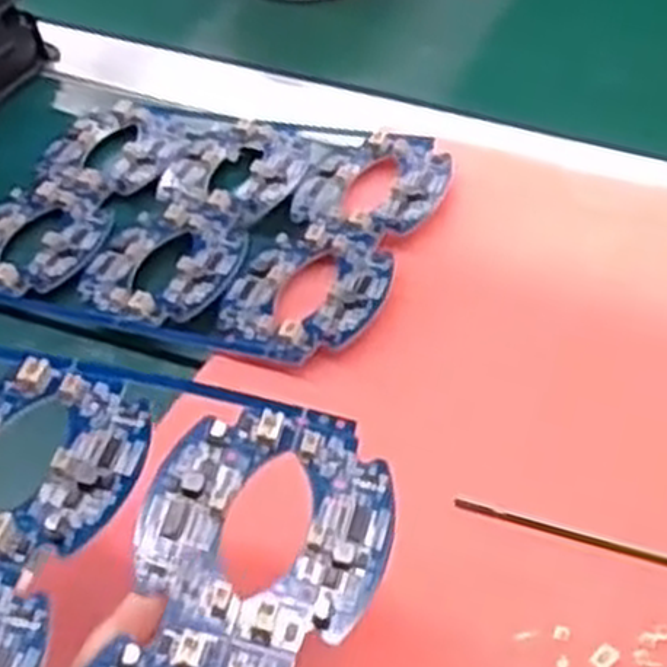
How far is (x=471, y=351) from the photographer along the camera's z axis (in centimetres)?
41.8

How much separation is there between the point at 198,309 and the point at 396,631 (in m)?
0.169

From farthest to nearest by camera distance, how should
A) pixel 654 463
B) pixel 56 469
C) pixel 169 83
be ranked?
pixel 169 83, pixel 654 463, pixel 56 469

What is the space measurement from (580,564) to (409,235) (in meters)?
0.161

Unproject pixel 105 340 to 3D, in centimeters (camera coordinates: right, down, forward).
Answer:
(-9.4, 0.3, 47.1)

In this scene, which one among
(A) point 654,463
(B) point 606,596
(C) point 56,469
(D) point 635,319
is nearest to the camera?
(C) point 56,469

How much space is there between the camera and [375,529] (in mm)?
306

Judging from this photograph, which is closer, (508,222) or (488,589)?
(488,589)

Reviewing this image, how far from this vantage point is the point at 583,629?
338 millimetres

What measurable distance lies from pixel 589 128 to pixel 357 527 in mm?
325

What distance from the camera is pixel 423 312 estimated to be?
1.413ft

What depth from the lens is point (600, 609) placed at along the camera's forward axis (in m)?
0.342

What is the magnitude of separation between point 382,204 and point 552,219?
0.238 feet

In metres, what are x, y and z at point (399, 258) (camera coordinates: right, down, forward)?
(0.027, -0.030, 0.448)

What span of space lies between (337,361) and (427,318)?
0.130ft

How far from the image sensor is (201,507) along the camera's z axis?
12.11 inches

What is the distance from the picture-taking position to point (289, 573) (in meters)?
0.298

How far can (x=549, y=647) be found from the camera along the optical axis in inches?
13.16

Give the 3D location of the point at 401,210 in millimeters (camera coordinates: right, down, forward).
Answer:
(29, -52, 466)

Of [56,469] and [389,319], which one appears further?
[389,319]

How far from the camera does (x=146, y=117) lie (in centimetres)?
55.3

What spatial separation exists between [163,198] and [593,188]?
0.191 metres

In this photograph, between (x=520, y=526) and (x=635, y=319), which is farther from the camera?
(x=635, y=319)
